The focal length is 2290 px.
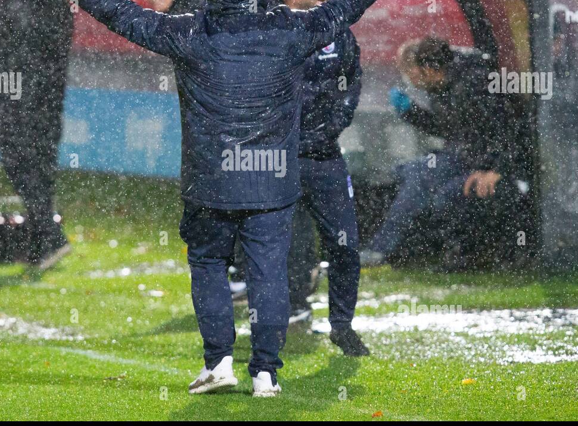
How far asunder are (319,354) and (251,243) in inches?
66.7

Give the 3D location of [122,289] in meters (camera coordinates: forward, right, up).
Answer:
(12.40, -0.90, -0.41)

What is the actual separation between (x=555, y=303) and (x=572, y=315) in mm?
478

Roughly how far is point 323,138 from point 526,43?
2.91 m

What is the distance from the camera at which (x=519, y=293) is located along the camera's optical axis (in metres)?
12.0

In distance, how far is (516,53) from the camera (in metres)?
12.3

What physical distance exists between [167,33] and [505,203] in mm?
4637

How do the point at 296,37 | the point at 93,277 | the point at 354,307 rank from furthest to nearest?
the point at 93,277 → the point at 354,307 → the point at 296,37

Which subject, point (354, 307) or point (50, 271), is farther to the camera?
point (50, 271)

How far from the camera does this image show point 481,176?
1243 centimetres

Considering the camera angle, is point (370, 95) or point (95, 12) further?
point (370, 95)

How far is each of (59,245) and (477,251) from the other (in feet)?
8.01

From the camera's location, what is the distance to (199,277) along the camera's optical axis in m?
8.51

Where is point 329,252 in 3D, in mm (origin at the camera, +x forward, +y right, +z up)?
(9686, 172, -165)

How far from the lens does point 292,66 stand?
27.1ft

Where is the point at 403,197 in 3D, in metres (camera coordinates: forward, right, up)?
(12.52, 0.63, 0.08)

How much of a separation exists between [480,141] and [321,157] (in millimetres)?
3033

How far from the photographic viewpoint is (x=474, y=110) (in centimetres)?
1250

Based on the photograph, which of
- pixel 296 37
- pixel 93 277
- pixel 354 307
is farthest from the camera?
pixel 93 277

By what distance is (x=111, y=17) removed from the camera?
821 centimetres

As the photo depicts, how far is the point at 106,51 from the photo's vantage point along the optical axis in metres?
14.4

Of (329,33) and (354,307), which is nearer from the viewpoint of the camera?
(329,33)

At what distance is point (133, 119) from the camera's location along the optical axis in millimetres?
13958
